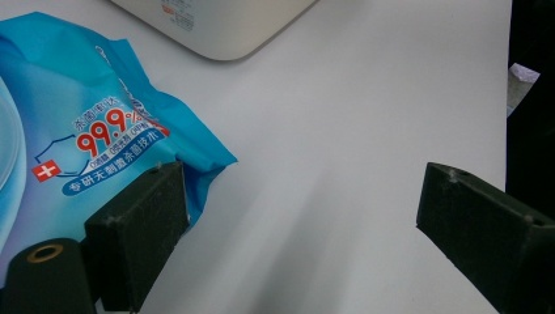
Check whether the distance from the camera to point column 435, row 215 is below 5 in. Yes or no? Yes.
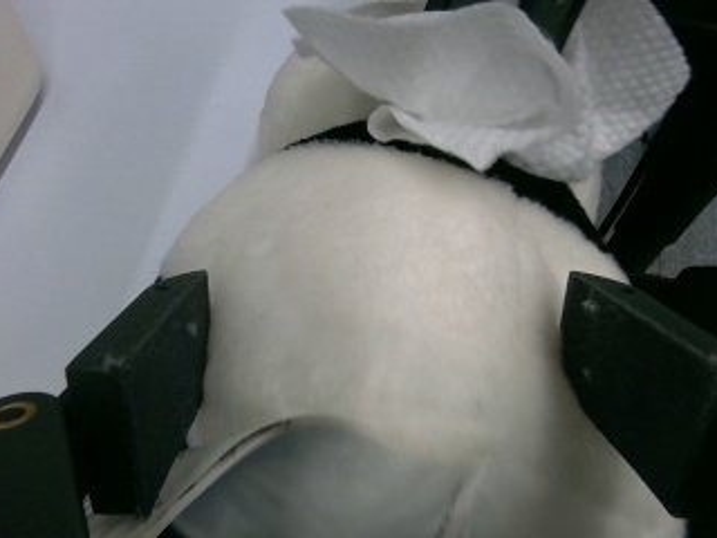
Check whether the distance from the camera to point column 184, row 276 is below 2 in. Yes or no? No.
